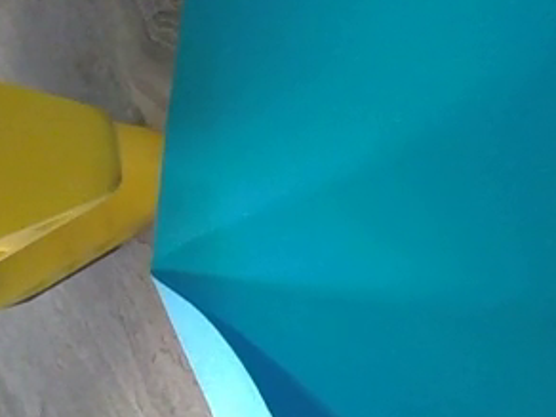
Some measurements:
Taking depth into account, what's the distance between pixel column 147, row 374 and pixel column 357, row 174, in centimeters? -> My estimate is 11.7 cm.
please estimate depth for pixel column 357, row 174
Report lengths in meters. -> 0.118 m or so.
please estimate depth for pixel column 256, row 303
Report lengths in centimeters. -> Roughly 13.3 cm.
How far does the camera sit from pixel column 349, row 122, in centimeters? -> Estimated at 12.0 cm.
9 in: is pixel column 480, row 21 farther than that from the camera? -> no
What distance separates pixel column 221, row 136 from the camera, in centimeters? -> 14.4 cm from the camera.
